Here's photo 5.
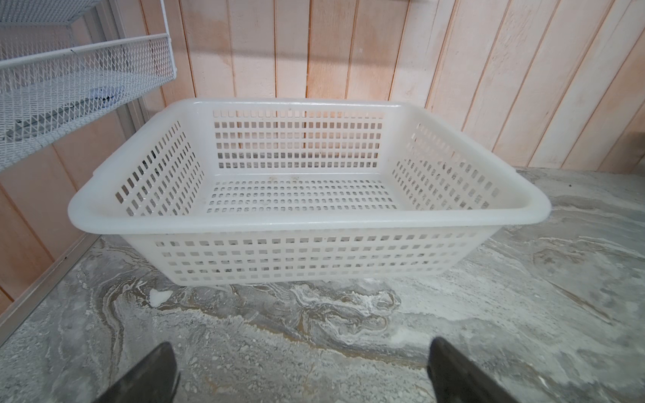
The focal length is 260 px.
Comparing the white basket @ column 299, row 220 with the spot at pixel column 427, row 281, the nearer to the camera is the white basket @ column 299, row 220.
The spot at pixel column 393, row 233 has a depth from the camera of 19.4 cm.
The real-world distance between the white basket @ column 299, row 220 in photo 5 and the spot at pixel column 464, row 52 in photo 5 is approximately 41.1 cm.
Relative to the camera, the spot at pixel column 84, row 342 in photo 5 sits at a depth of 18.7 cm.
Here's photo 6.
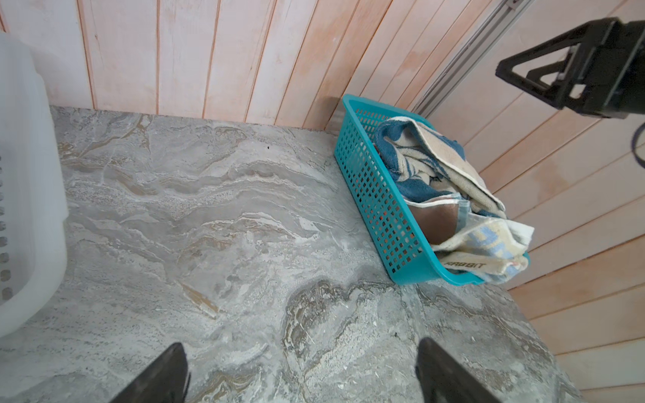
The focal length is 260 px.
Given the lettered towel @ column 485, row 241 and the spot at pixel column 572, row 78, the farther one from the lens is the lettered towel @ column 485, row 241.
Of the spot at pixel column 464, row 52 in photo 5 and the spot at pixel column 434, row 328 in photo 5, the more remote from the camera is the spot at pixel column 464, row 52 in photo 5.
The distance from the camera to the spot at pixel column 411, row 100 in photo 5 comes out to 44.9 cm.
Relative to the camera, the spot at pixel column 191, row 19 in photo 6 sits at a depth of 32.1 cm.
